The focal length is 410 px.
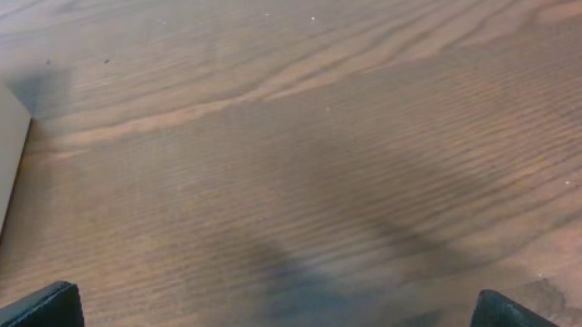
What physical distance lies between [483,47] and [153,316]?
0.297 meters

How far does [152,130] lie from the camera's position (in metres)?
0.307

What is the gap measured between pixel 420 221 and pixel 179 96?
0.209 m

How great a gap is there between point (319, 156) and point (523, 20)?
0.674 feet

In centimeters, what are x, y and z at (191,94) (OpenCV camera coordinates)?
(-8.1, -5.5, 32.7)

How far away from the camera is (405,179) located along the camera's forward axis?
0.252m

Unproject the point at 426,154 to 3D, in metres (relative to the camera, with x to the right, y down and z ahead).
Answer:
(0.085, -0.006, 0.262)

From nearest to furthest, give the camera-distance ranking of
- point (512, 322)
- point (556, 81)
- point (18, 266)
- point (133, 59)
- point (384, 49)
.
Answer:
1. point (512, 322)
2. point (18, 266)
3. point (556, 81)
4. point (384, 49)
5. point (133, 59)

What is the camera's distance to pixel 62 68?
37.8 cm

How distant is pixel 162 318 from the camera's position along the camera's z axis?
8.46 inches

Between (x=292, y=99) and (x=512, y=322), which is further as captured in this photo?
(x=292, y=99)

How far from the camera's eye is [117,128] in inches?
12.35

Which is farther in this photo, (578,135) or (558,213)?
(578,135)

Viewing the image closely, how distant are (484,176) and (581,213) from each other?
0.050 m

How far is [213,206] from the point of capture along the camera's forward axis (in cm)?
25.7

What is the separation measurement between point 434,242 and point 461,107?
0.107 meters

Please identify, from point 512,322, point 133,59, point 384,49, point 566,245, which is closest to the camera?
point 512,322

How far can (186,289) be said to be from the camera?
22.4 cm

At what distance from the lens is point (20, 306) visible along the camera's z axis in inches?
3.16

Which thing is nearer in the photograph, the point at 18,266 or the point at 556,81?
the point at 18,266

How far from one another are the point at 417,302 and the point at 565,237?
0.086 metres

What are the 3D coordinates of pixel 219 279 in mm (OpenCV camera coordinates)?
(-40, 65, 225)

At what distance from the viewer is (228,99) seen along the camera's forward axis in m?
0.318
